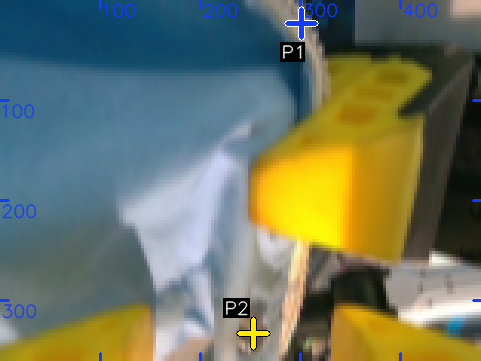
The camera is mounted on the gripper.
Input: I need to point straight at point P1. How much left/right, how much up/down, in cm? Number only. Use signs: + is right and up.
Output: (1.3, 6.6)
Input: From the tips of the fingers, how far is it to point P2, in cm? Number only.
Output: 0.5
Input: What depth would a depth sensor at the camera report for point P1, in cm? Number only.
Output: 8.4
